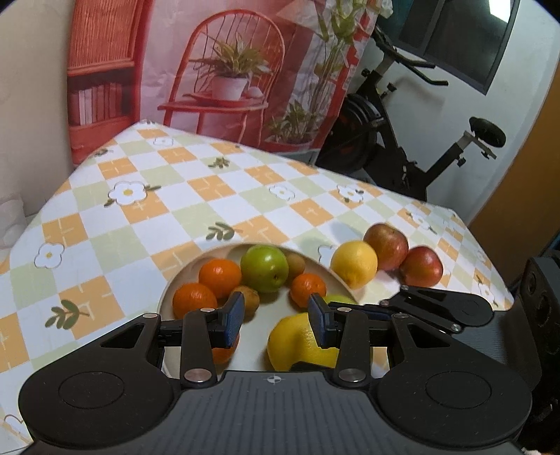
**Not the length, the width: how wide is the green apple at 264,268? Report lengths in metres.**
0.046 metres

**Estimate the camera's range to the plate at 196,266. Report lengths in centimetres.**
23.8 centimetres

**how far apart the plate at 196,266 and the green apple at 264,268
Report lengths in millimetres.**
64 millimetres

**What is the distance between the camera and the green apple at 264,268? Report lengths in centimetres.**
23.9 centimetres

